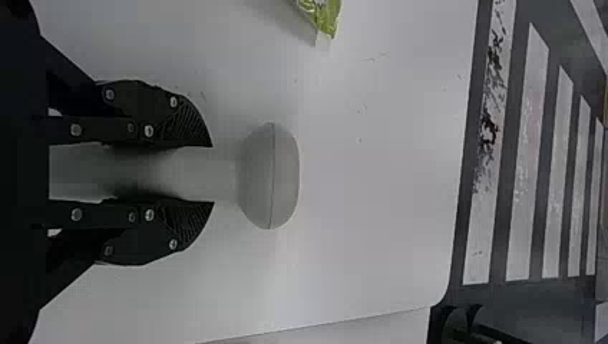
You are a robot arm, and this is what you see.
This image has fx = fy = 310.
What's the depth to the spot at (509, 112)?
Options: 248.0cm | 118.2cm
248.0cm
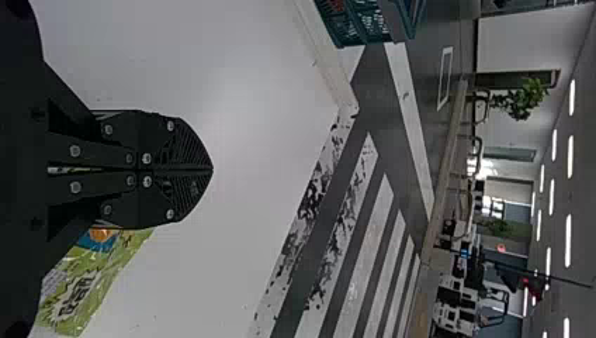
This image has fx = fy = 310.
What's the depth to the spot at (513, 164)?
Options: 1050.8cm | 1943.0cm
1050.8cm
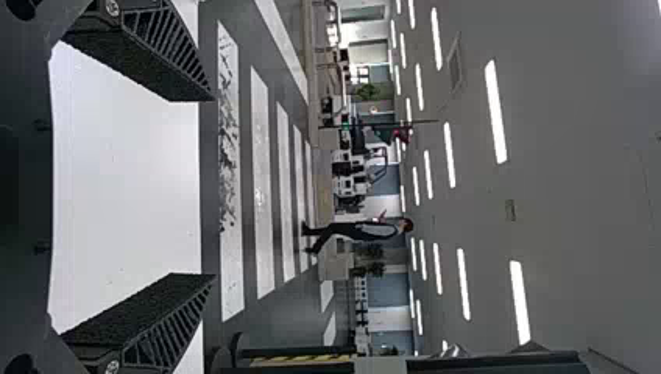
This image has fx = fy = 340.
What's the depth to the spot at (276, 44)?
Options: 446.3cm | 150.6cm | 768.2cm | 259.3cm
446.3cm
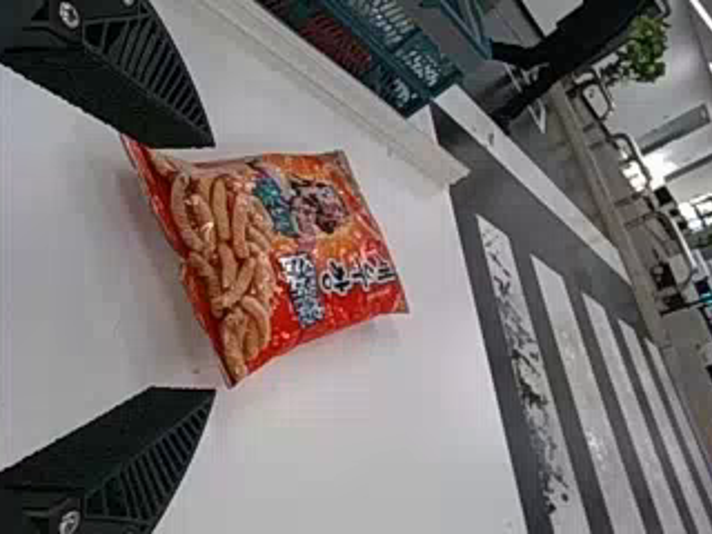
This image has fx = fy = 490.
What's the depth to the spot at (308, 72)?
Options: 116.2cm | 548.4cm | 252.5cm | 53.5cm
53.5cm
